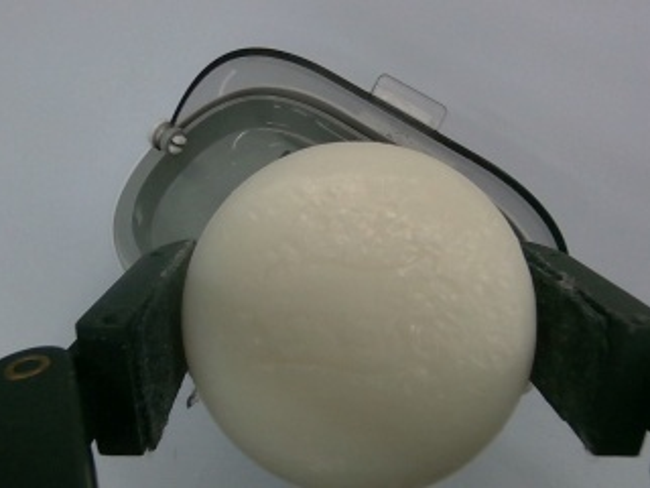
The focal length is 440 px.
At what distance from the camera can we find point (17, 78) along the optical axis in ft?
0.684

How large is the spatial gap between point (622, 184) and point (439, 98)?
76 mm

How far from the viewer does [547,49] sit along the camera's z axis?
0.591 feet

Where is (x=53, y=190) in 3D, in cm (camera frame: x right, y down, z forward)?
(-12.2, -2.4, 19.4)

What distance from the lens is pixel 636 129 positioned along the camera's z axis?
0.558 feet

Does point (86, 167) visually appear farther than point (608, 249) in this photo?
Yes

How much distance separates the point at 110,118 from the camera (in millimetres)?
198

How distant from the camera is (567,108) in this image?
17.4cm

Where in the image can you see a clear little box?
(189, 184)

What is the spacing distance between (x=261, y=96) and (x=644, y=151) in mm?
144

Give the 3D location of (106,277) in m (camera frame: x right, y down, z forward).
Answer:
(-0.092, 0.014, 0.183)

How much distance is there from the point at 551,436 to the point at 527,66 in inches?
5.54

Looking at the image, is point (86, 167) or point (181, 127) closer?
point (181, 127)

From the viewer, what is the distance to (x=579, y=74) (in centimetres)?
17.6

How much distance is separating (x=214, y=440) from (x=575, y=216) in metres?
0.160

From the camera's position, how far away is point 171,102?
0.644 ft

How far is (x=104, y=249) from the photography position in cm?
18.6

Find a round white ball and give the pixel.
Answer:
(358, 310)

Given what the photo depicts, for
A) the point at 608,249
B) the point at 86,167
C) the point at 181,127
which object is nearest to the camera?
the point at 181,127
